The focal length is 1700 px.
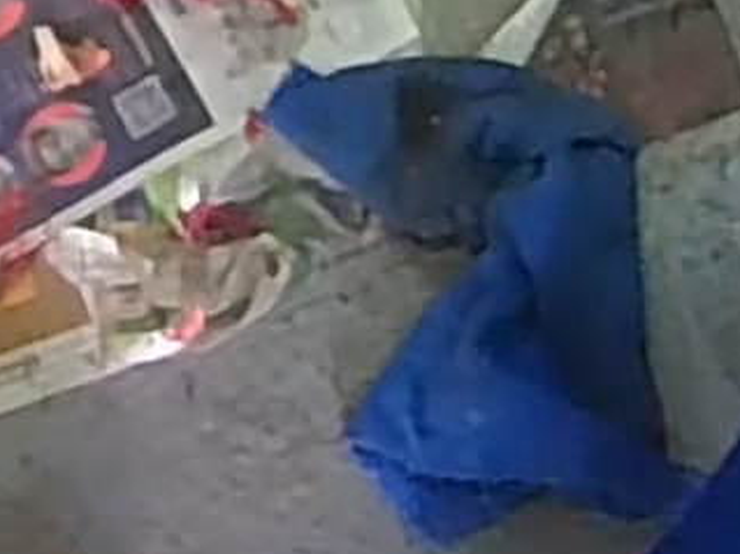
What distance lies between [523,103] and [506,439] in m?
0.17

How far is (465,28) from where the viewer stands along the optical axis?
3.033 feet

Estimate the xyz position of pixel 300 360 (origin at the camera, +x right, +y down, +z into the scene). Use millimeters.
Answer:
(-37, 44, 908)

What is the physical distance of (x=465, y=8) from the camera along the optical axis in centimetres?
92.6

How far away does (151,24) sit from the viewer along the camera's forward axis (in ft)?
2.95

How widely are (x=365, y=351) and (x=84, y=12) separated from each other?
0.23m

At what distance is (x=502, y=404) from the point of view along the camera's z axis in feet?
2.86

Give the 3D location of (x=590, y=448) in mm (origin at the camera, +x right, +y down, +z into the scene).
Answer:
(112, 87, 887)

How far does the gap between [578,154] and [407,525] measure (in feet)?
0.71

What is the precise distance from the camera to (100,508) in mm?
891

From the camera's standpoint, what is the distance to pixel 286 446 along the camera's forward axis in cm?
90.6

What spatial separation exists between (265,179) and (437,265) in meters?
0.10

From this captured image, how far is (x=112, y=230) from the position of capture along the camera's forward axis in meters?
0.89

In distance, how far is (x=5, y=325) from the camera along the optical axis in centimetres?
88.7

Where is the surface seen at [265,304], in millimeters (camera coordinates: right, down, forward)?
(-55, 15, 899)

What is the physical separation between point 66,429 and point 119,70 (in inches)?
7.55

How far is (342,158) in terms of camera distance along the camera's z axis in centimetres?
89.5

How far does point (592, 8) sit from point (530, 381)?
0.719ft
